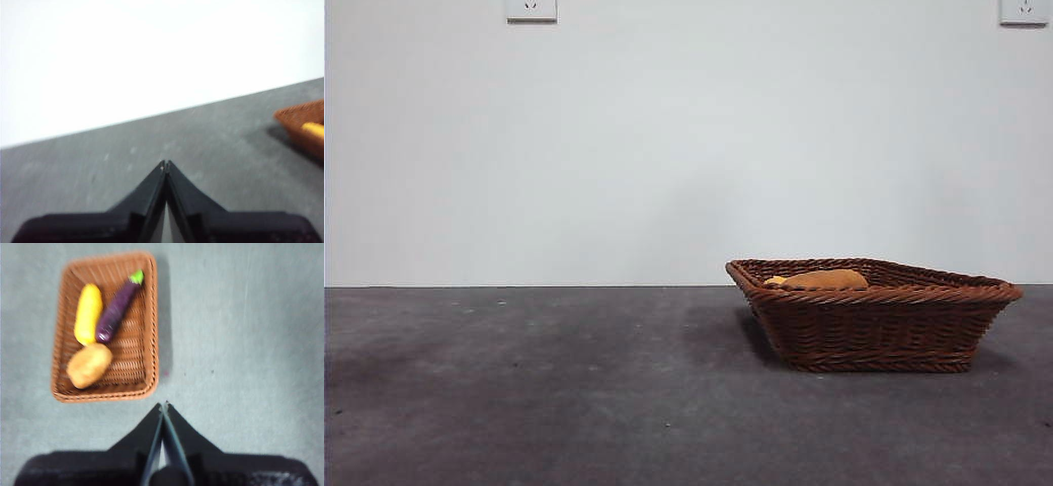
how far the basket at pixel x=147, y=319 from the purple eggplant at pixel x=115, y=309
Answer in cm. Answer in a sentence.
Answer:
The basket at pixel x=147, y=319 and the purple eggplant at pixel x=115, y=309 are 6.4 centimeters apart.
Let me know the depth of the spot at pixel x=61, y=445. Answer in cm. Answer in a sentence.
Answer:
Seen from the camera, the spot at pixel x=61, y=445 lies at a depth of 44.2 centimeters.
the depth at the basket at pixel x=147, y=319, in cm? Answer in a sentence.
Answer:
Measured from the camera, the basket at pixel x=147, y=319 is 43.5 centimeters away.
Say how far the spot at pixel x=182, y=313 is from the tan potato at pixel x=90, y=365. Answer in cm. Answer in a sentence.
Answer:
The distance of the spot at pixel x=182, y=313 from the tan potato at pixel x=90, y=365 is about 21.2 centimeters.
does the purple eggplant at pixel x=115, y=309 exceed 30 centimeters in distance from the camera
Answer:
Yes
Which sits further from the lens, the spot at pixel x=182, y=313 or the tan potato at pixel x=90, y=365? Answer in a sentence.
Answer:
Between the tan potato at pixel x=90, y=365 and the spot at pixel x=182, y=313, the object deeper in the scene is the spot at pixel x=182, y=313.
